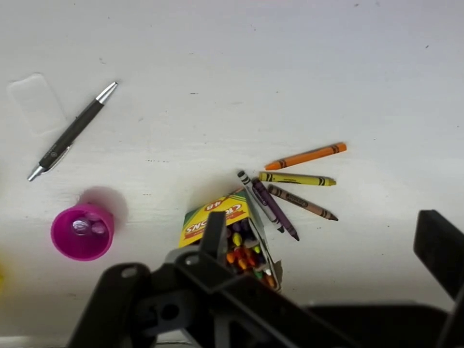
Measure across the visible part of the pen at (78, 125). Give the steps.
Physical span ≈ 13.0 cm
Edge pixels: (35, 177), (115, 82)
Span in the image = √((115 - 35)² + (177 - 82)²) = 124 px
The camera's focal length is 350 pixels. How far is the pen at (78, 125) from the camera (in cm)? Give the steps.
Depth = focal length · physical span / span in the image = 350 · 13.0 / 124 = 36.7 cm
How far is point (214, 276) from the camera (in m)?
0.10
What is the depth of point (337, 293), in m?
0.45
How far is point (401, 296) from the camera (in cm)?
46.2
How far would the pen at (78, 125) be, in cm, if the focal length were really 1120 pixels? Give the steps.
Depth = focal length · physical span / span in the image = 1120 · 13.0 / 124 = 117.4 cm
